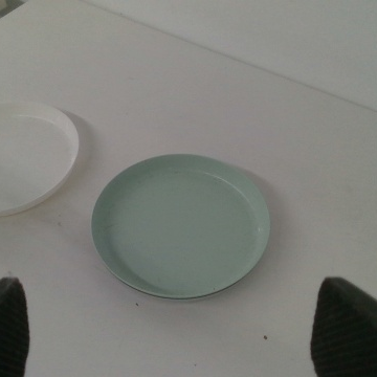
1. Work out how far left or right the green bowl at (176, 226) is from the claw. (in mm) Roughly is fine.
25 mm right
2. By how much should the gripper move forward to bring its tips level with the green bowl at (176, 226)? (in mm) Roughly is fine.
368 mm
